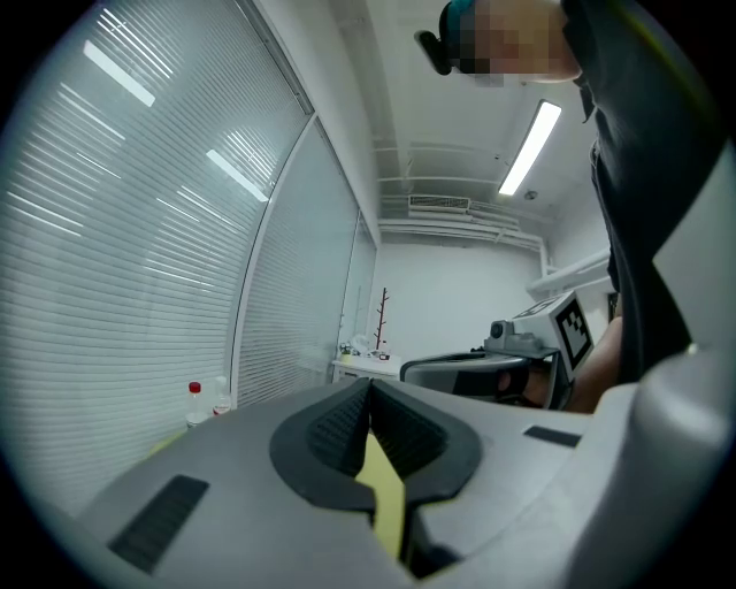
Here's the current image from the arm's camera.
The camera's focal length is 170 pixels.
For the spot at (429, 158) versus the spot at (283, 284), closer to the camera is the spot at (283, 284).
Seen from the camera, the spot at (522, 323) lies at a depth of 0.5 ft.
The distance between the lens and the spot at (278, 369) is 2.9 ft.
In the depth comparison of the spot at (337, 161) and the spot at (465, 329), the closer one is the spot at (337, 161).
